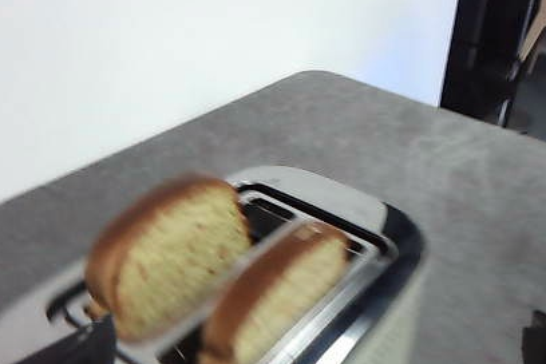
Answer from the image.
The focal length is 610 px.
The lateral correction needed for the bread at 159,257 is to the left.
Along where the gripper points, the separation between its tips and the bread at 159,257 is 17.9 cm.
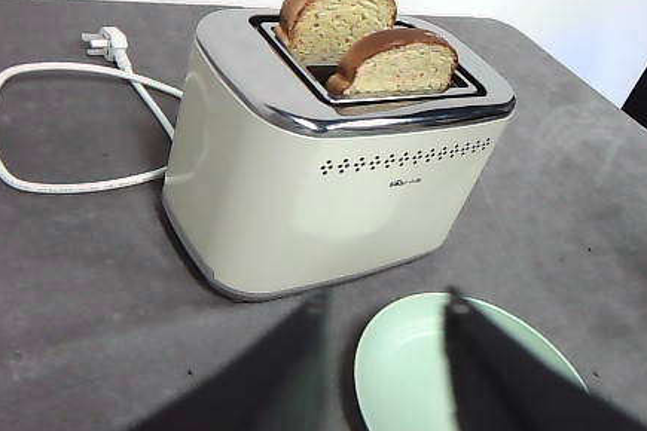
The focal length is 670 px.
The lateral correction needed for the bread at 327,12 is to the left.
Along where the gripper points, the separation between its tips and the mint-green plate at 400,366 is 30.9 cm.
